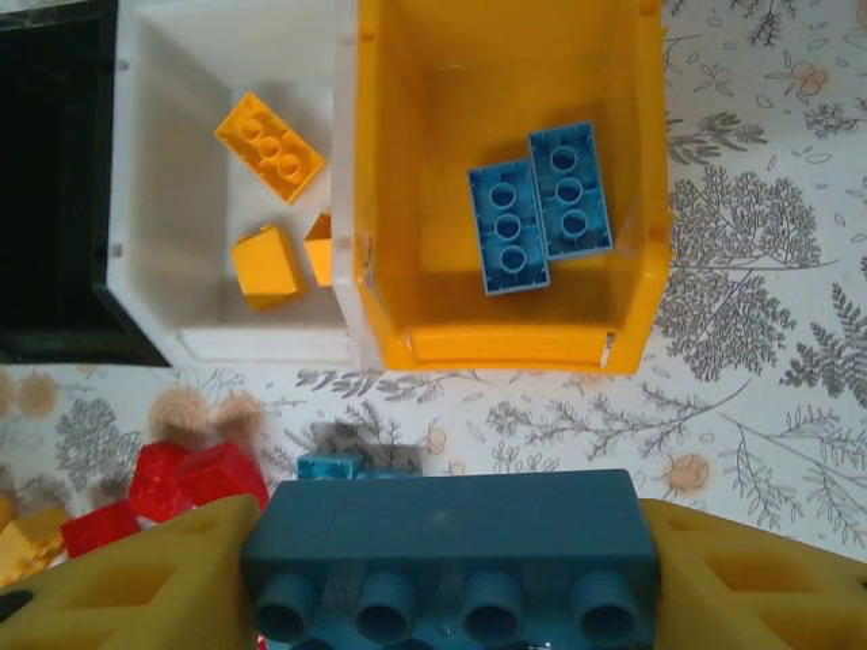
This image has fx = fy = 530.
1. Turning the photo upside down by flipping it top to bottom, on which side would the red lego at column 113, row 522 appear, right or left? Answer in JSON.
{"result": "left"}
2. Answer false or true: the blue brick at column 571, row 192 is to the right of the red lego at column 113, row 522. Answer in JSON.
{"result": "true"}
